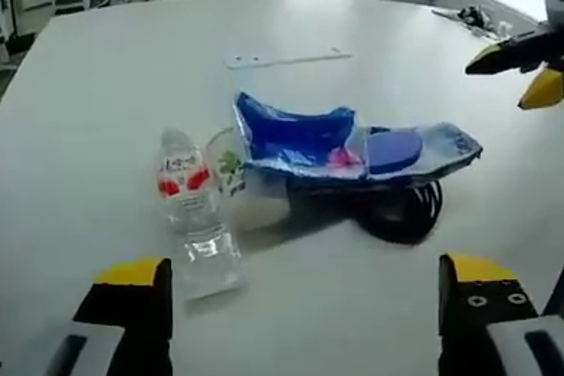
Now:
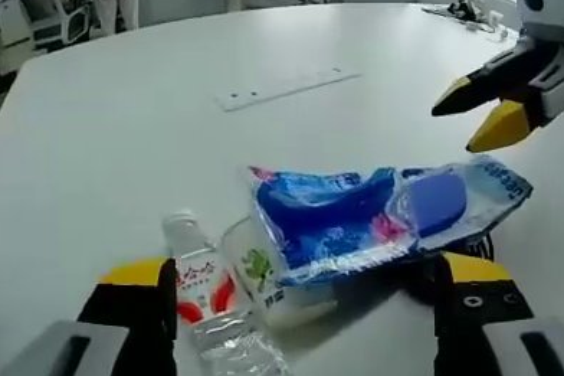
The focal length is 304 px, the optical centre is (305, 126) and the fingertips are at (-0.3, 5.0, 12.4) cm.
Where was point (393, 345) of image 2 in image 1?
[338, 260]
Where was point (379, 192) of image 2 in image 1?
[340, 128]
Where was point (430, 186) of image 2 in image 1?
[391, 139]
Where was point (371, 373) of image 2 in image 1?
[315, 280]
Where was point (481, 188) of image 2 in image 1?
[436, 145]
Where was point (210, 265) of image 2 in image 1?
[193, 158]
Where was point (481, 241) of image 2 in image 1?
[428, 184]
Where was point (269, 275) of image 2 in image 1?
[238, 171]
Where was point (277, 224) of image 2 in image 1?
[248, 124]
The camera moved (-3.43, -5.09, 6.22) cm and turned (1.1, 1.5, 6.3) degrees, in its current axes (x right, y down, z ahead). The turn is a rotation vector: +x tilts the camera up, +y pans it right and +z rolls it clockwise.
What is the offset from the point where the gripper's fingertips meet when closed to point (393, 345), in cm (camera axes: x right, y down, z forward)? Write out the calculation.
Same point in image 1: (338, 260)
Lens distortion: too large to triangulate
Depth by eye ~ 18.7 cm
Right of the camera ~ 6.9 cm
Down from the camera ~ 17.2 cm
Offset = (right, down, depth) - fingertips = (6.9, 17.2, 18.7) - (-0.3, 5.0, 12.4) = (7.2, 12.2, 6.3) cm
If I closed now, would that point be between the fingertips? no
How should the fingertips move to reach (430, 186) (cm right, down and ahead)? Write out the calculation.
Same point in image 1: (391, 139)
Lens distortion: too large to triangulate
Depth by eye ~ 29.2 cm
Right of the camera ~ 13.0 cm
Down from the camera ~ 6.2 cm
Offset = (right, down, depth) - fingertips = (13.0, 6.2, 29.2) - (-0.3, 5.0, 12.4) = (13.3, 1.2, 16.8) cm
If I closed now, would that point be between the fingertips? no
